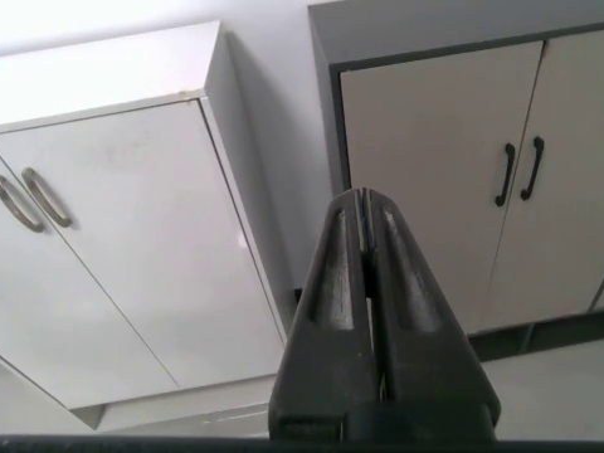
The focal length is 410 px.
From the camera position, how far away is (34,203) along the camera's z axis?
689mm

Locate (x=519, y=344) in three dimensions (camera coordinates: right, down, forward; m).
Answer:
(0.610, 0.331, 1.114)

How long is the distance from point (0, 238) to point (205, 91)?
1.502 feet

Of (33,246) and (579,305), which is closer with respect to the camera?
(33,246)

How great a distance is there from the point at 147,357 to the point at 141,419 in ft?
0.522

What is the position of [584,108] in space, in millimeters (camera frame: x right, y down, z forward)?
(489, -204, 675)

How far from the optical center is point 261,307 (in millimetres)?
954

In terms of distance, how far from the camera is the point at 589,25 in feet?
1.910

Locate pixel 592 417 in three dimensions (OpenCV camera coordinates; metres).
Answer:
(0.734, 0.484, 0.987)

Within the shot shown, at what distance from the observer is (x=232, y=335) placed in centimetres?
103.1

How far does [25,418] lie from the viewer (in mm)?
1102

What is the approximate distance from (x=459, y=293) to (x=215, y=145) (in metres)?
0.740

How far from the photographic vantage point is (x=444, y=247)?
0.902 m

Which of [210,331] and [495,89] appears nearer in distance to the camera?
[495,89]

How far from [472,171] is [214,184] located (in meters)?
0.465

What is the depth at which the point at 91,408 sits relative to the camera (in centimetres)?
112.1

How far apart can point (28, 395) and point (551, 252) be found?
139.4cm

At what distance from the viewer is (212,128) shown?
0.617 m

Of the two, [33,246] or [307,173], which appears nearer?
[33,246]

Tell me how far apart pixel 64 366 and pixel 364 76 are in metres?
1.026

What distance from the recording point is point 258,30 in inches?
32.29
